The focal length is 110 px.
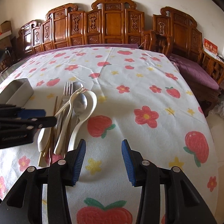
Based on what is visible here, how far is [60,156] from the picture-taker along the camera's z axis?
0.152 metres

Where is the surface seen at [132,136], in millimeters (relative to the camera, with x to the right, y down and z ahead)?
(36, 43, 183)

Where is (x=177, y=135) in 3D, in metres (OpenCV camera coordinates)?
(0.133, 0.046, 0.181)

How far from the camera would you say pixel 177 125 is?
198mm

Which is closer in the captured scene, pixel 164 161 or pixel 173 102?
pixel 164 161

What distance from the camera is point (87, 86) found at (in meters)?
0.280

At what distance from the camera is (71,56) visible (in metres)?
0.472

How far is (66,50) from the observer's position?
22.78 inches

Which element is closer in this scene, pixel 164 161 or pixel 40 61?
pixel 164 161

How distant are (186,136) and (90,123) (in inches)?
7.97

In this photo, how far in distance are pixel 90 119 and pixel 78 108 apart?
35 mm

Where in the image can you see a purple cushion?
[196, 72]

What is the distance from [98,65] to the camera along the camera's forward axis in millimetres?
370

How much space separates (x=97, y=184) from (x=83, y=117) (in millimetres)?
125

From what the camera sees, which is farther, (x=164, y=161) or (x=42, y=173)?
(x=164, y=161)

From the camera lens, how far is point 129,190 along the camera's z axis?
0.122 metres

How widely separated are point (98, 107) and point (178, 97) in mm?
224

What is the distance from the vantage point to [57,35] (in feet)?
3.323
